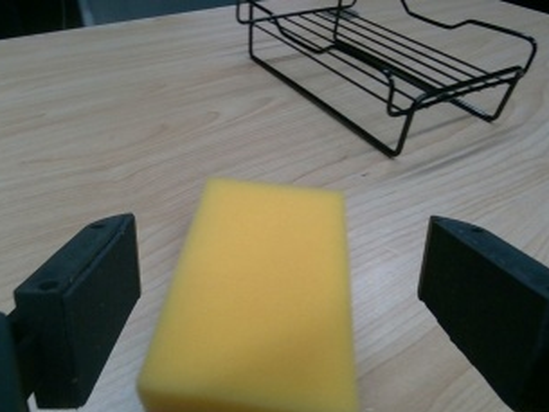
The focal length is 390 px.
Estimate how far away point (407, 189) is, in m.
0.242
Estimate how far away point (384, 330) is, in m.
0.171
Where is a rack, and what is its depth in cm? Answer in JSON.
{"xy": [404, 72], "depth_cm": 36.6}
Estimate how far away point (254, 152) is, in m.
0.267
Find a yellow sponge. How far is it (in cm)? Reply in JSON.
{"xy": [249, 364], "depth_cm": 12.7}
